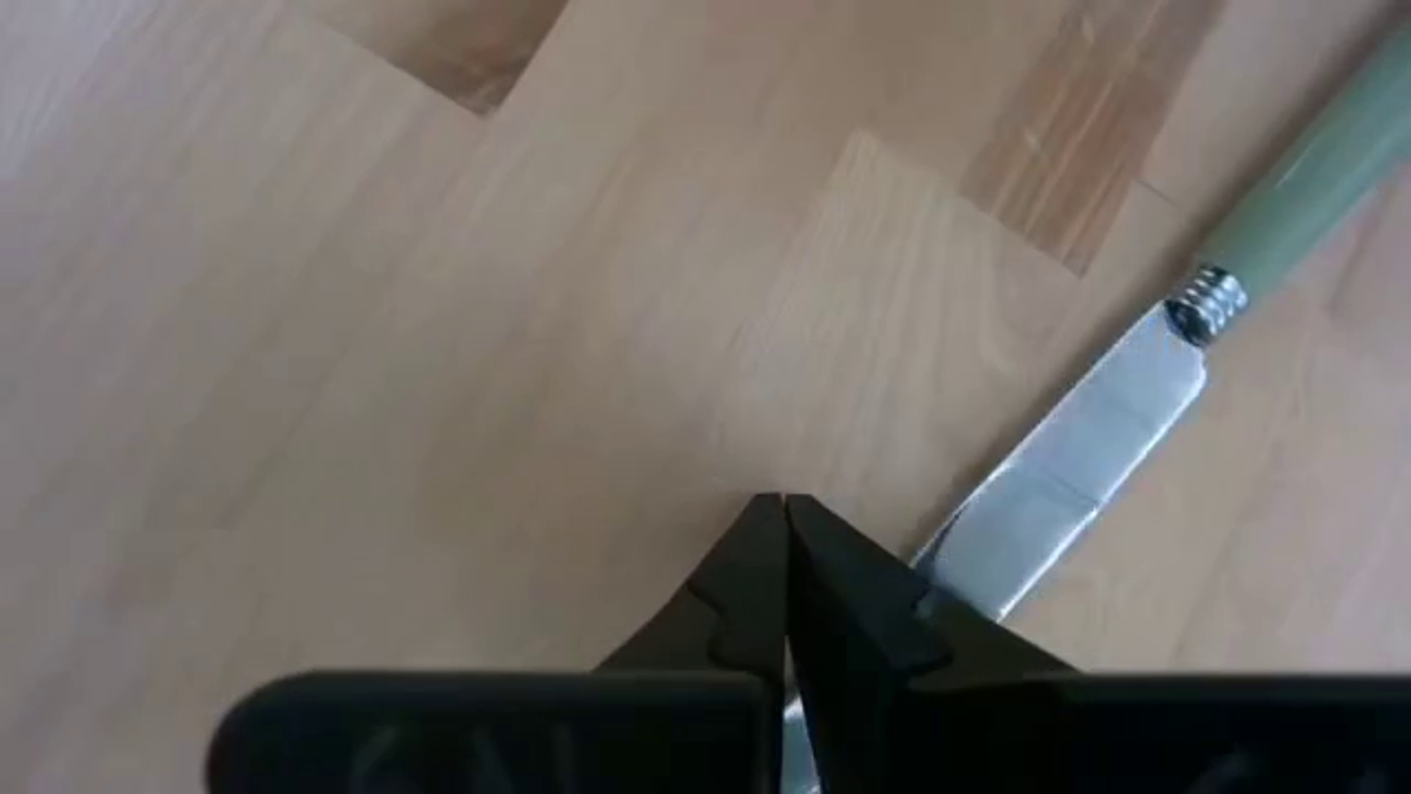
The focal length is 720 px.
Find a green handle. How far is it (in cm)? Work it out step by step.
Location: (1354, 144)
Edge pixels: (1299, 136), (1361, 193)
Apparent size = √((1361 − 1299)² + (193 − 136)²) = 84 px
Physical size ≈ 1.2 cm
Depth = focal length × physical size / apparent size = 720 × 1.2 / 84 = 10.3 cm
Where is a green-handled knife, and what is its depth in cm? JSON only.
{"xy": [1041, 497], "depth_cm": 10.7}
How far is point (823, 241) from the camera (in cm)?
10.3
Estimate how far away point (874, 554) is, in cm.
8.2
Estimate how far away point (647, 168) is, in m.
0.10
